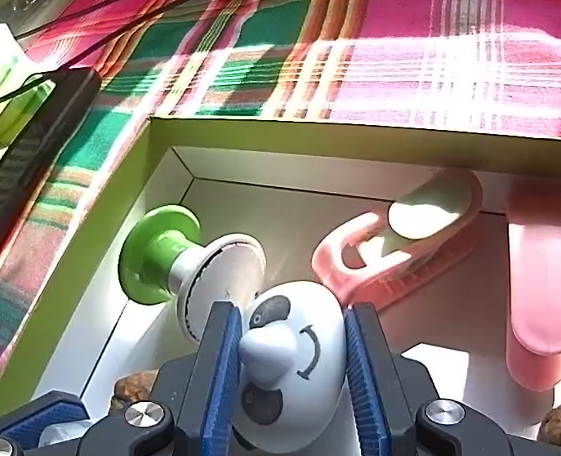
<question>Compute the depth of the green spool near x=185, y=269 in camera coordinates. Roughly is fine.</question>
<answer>135 mm.</answer>
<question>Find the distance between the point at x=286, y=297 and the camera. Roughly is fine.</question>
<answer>Around 126 mm.</answer>
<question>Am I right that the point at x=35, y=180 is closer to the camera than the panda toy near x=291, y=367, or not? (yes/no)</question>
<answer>no</answer>
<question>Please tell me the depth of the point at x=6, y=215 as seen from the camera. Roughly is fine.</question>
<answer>Roughly 220 mm.</answer>
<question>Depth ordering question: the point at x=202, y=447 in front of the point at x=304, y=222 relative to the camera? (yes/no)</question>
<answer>yes</answer>
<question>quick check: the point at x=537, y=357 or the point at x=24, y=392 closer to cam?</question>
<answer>The point at x=537, y=357, by the look of it.</answer>
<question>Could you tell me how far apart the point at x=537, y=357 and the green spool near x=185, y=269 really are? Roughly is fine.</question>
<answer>My estimate is 91 mm.</answer>
